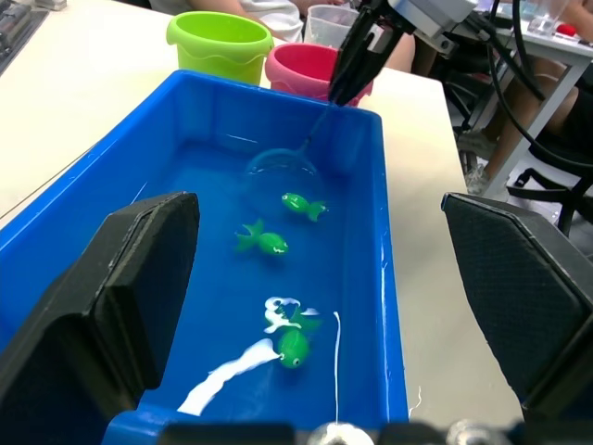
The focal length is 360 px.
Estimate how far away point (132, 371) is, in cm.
6.5
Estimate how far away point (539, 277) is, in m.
0.062
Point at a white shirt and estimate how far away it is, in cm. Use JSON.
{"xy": [279, 14], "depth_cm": 87.4}
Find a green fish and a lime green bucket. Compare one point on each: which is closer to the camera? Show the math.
Green fish: at (293, 201), depth ≈ 29.9 cm
Lime green bucket: at (223, 45), depth ≈ 35.3 cm
Comparison: 29.9 < 35.3
Closer: green fish
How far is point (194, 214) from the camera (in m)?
0.096
